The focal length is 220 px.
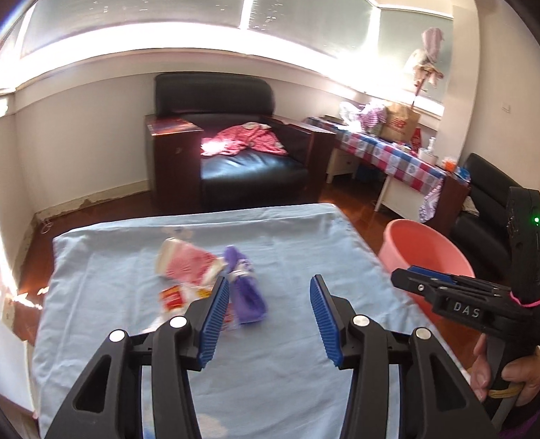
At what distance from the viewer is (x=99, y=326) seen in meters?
0.167

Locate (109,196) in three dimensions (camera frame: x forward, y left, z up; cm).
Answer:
(119.6, 111.7, 17.5)

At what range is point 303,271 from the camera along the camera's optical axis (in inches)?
11.84

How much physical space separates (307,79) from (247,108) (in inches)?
28.19

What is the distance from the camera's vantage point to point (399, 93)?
1627 millimetres

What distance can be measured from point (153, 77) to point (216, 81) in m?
0.400

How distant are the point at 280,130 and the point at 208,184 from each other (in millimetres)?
615

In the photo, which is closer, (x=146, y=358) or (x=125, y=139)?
(x=146, y=358)

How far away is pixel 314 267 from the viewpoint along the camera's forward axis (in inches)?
12.24

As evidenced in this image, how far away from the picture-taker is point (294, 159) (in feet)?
3.704

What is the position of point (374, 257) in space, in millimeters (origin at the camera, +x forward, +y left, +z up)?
(330, -177, -63)

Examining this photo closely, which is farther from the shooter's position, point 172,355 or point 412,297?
point 412,297

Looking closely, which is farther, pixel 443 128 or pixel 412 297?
pixel 443 128

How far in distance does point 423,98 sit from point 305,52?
3.862 ft

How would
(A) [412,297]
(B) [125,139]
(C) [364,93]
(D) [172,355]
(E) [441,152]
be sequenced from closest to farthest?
(D) [172,355]
(A) [412,297]
(B) [125,139]
(E) [441,152]
(C) [364,93]

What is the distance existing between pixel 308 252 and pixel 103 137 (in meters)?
1.388

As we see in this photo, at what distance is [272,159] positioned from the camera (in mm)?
1071

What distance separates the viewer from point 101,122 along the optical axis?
35.89 inches

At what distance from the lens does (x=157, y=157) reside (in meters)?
0.650

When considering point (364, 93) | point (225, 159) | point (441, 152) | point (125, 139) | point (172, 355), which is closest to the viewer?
point (172, 355)

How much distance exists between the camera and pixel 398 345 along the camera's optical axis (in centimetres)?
5.9

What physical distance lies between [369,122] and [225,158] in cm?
132.4

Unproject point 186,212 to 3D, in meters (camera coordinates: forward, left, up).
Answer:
(0.830, 0.338, 0.030)
